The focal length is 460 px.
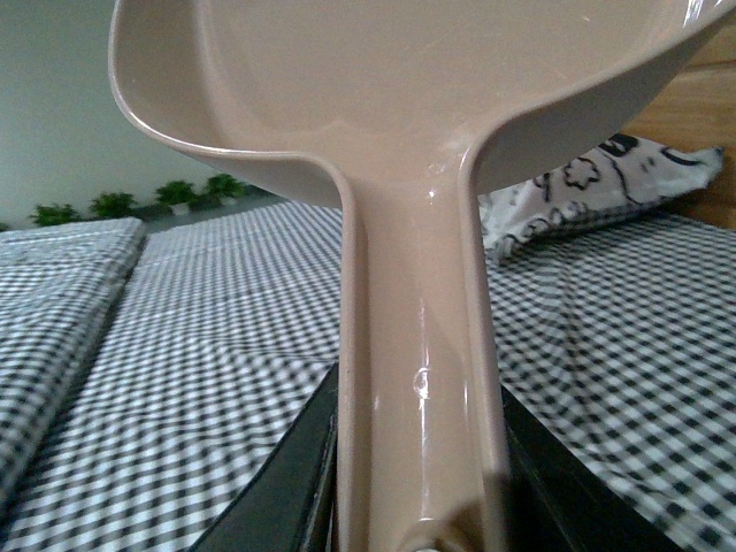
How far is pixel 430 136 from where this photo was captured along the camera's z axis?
0.158 meters

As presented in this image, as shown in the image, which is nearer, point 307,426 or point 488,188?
point 307,426

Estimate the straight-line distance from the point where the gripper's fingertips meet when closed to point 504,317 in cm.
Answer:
54.6

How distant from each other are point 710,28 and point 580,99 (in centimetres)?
3.0

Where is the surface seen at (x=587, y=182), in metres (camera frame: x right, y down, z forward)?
(0.375, -0.171, 0.780)

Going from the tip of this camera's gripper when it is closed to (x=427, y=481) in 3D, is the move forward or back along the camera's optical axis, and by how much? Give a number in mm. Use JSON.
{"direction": "back", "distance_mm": 28}

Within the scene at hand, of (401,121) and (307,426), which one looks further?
(401,121)

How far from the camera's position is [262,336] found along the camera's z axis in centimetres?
68.7

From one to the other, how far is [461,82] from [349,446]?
0.447ft

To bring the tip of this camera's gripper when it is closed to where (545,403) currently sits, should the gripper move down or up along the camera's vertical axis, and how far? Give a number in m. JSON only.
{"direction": "down", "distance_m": 0.100}

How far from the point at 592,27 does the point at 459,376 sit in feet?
0.456

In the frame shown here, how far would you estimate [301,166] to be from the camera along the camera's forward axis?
0.102 metres

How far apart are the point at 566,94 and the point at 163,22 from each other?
0.177m

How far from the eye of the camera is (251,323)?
28.77 inches

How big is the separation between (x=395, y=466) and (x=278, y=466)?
20mm

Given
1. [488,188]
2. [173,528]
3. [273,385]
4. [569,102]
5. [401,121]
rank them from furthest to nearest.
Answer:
[273,385], [173,528], [401,121], [488,188], [569,102]

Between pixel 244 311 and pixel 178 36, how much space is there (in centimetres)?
61.5

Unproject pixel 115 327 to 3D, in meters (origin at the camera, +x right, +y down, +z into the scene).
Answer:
(-0.439, 0.078, 0.795)

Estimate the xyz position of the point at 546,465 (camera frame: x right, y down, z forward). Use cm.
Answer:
(2.8, 2.9, 7.1)

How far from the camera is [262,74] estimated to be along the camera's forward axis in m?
0.193

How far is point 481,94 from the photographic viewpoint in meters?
0.158

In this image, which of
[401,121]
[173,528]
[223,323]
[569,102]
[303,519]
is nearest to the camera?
[303,519]

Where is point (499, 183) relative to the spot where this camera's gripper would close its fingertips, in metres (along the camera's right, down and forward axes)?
(0.025, -0.047, 0.016)

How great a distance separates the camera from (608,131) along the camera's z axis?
113 millimetres

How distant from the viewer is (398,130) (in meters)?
0.164

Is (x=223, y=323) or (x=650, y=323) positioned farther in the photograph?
(x=223, y=323)

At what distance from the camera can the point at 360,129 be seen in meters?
0.170
